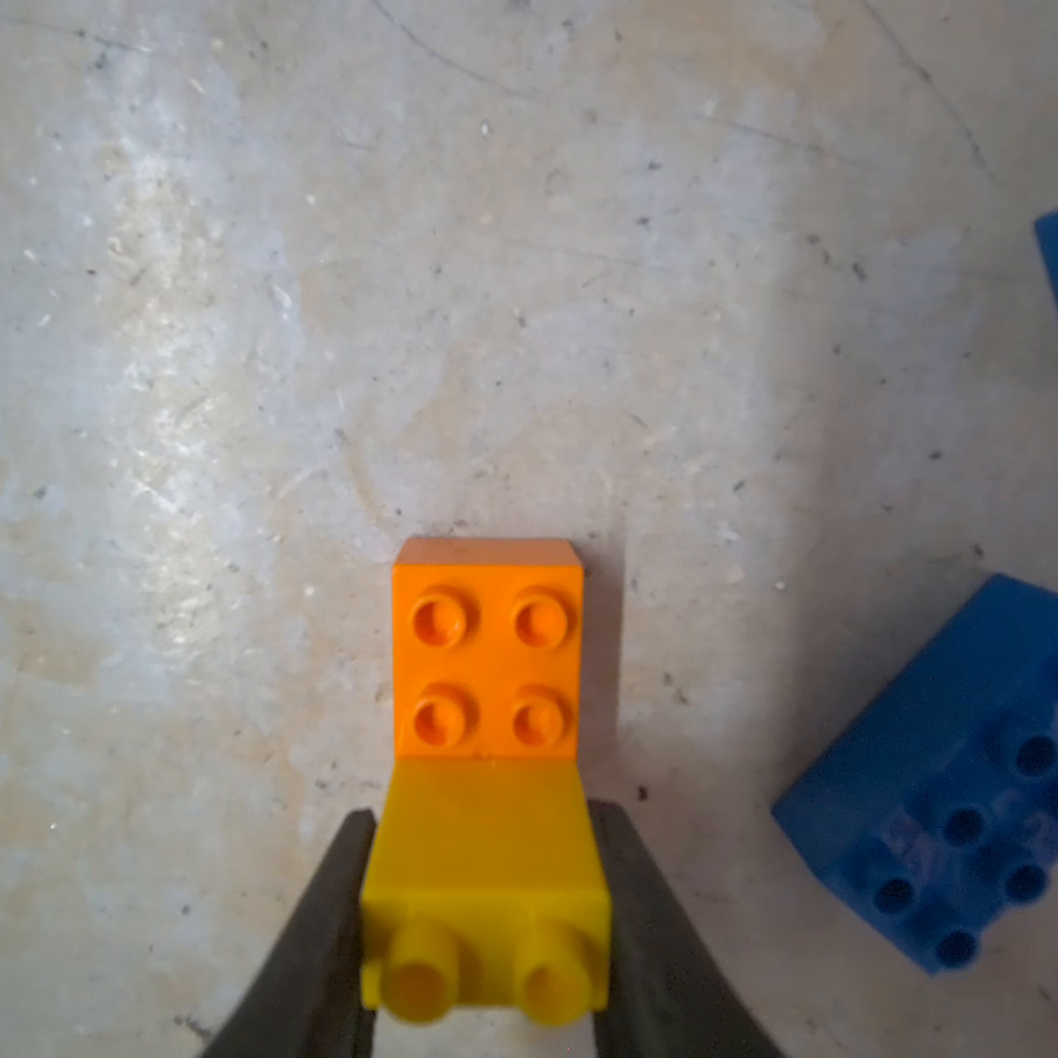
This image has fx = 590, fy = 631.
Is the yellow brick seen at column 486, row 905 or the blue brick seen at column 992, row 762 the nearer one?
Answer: yellow brick
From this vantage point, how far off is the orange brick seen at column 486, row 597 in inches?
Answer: 4
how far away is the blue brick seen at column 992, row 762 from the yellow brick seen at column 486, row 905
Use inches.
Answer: 4
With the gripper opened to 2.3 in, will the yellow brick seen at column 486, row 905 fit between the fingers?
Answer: yes
